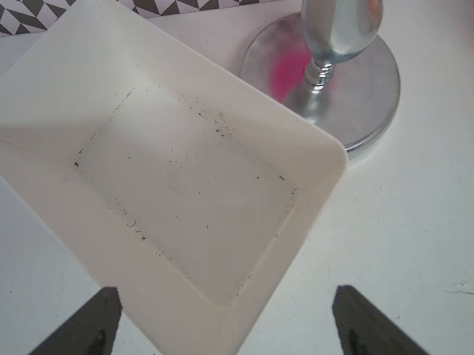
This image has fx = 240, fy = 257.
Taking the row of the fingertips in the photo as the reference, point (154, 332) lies below it.
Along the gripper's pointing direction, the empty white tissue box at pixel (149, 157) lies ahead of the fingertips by 16 cm.
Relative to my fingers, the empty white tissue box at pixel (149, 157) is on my left.
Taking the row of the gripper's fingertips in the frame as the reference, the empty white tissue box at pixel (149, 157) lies above it.
